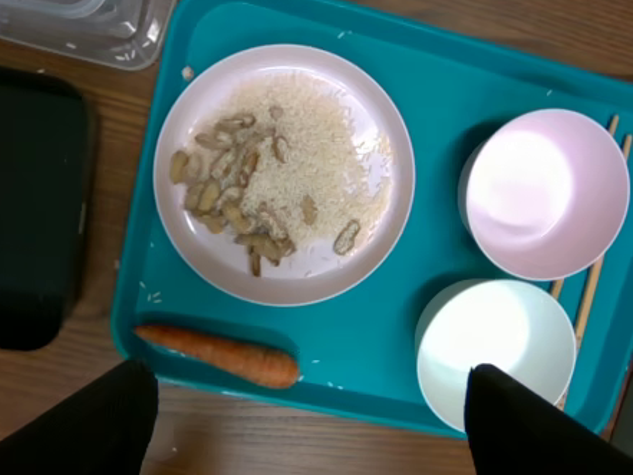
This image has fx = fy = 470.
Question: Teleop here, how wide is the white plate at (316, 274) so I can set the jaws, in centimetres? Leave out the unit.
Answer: 18.7

